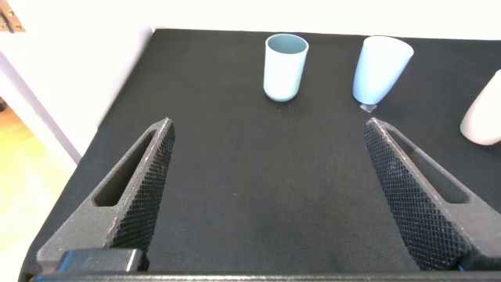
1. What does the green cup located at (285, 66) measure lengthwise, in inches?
It measures roughly 4.6 inches.
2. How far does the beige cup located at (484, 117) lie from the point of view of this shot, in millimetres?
Around 384 millimetres.
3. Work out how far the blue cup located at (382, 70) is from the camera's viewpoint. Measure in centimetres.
About 40.9 centimetres from the camera.
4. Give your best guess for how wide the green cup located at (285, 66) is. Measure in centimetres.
6.6 centimetres wide.
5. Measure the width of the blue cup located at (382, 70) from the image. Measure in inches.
Something like 2.9 inches.
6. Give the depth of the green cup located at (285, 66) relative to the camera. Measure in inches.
Approximately 16.2 inches.
